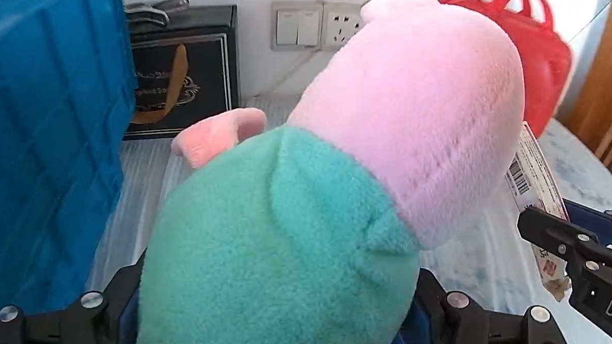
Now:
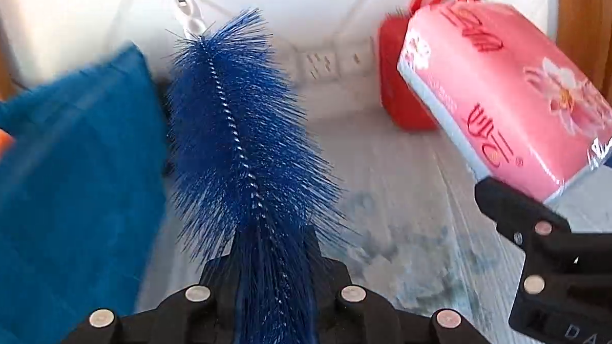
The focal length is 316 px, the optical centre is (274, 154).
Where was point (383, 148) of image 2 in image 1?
hidden
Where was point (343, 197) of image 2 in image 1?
hidden
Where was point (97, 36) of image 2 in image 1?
out of view
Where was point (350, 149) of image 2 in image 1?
hidden
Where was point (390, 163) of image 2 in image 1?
hidden
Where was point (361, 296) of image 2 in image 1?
on the gripper
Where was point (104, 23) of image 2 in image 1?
out of view
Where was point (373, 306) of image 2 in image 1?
on the gripper
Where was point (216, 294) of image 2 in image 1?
on the gripper
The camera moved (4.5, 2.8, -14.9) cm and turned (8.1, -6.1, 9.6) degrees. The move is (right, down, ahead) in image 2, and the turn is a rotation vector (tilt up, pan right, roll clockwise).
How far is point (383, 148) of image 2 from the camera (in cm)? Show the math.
Match in image 1: hidden, so can't triangulate
Estimated depth ≈ 59.4 cm
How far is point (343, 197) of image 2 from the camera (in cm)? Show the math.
Match in image 1: hidden, so can't triangulate
Estimated depth ≈ 50.8 cm
